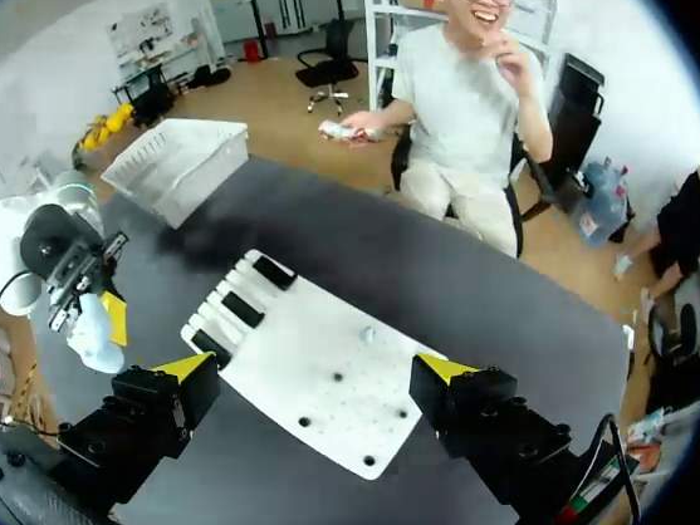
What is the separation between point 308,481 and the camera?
20.7 centimetres

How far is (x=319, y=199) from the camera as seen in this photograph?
0.418m

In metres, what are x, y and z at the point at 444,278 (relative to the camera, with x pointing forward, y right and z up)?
(0.335, 0.124, -0.020)

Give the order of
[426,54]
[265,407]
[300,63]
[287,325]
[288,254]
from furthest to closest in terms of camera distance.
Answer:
[300,63] > [426,54] > [288,254] > [287,325] > [265,407]

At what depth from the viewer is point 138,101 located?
6.116 feet

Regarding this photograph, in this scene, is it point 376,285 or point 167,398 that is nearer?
point 167,398

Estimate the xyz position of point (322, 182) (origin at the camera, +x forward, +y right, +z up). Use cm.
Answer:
(44.1, -4.6, 13.7)

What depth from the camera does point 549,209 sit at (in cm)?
143.4

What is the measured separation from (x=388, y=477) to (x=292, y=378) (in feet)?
0.512

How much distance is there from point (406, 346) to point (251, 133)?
2.163m

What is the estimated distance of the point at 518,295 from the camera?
0.317m

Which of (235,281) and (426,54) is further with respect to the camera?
(426,54)

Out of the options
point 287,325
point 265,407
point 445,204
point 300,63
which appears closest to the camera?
point 265,407

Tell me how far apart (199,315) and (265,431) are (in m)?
0.171

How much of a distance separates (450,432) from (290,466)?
232 mm

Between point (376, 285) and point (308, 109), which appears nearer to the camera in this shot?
point (376, 285)

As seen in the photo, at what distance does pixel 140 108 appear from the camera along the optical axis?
1.852 meters

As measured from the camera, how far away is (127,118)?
6.141 ft

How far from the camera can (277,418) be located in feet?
0.788

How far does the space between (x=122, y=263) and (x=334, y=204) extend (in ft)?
1.338

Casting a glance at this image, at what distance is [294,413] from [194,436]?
13.4cm

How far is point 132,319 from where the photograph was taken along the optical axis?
0.991ft

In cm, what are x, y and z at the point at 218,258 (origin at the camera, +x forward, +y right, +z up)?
(36.0, -19.4, 0.7)
